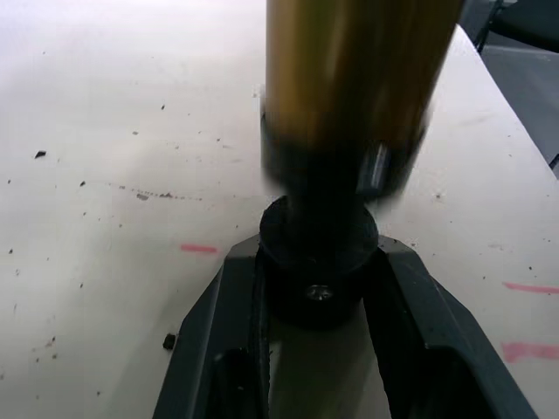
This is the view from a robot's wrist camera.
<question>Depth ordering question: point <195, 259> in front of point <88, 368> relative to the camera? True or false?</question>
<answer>False</answer>
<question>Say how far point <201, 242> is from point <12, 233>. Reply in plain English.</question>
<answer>About 61 mm apart.</answer>
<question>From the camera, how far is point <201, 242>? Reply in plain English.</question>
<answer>Maybe 108 mm.</answer>
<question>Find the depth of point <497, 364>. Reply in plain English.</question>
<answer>Estimated at 58 mm.</answer>
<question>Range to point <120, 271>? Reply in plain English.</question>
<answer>Roughly 101 mm.</answer>
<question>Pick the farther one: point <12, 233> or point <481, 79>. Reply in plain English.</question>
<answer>Point <481, 79>, by depth.</answer>
